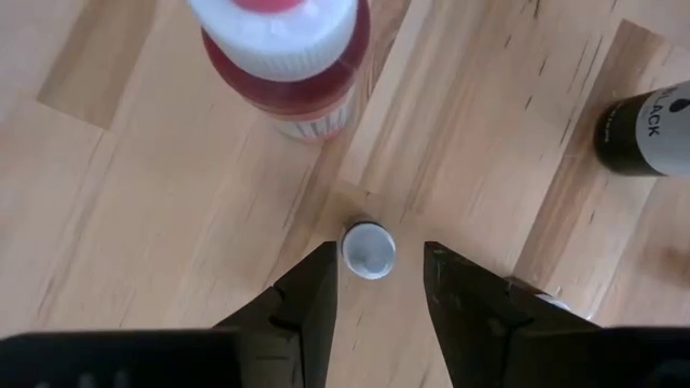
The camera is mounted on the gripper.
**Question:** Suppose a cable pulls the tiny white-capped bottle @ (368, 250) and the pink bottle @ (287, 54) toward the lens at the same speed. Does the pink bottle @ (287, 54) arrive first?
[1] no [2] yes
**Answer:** 2

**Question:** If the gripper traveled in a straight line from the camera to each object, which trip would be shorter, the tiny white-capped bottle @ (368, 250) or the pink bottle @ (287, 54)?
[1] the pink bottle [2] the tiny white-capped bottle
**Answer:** 1

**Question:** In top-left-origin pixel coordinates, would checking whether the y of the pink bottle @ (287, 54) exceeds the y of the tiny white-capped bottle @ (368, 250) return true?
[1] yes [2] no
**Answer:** 2

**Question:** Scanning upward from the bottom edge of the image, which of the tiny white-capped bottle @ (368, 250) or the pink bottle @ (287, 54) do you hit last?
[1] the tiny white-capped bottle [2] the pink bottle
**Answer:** 2

